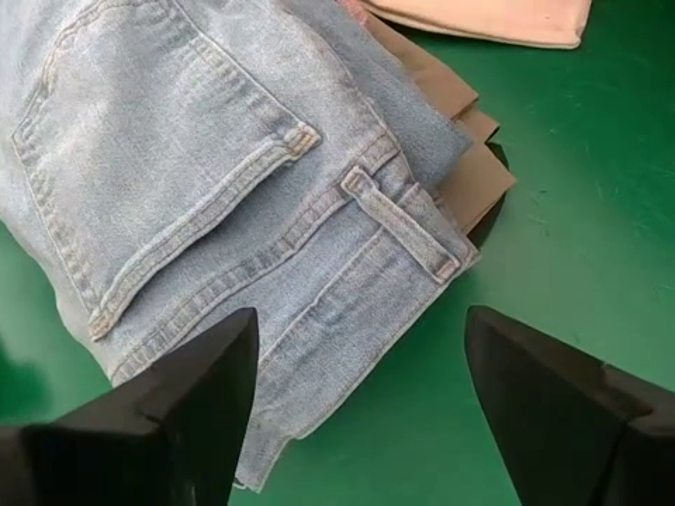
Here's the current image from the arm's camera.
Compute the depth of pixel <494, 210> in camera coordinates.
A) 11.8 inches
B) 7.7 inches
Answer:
A) 11.8 inches
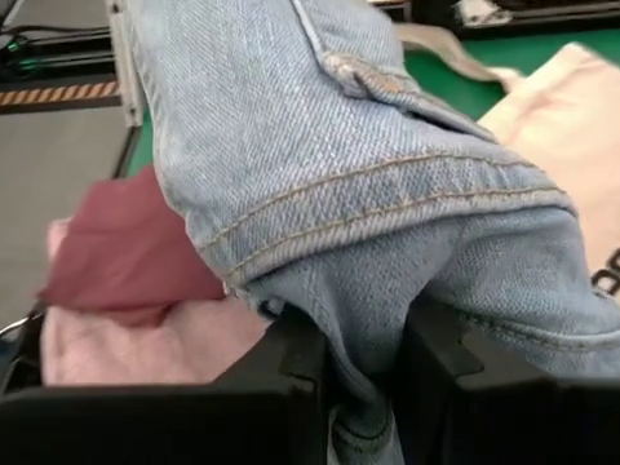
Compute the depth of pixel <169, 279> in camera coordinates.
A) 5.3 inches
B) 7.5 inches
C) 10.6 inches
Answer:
C) 10.6 inches
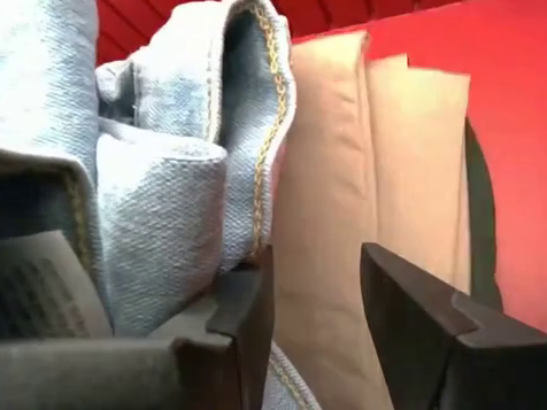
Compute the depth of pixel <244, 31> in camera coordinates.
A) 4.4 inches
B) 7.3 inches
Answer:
A) 4.4 inches
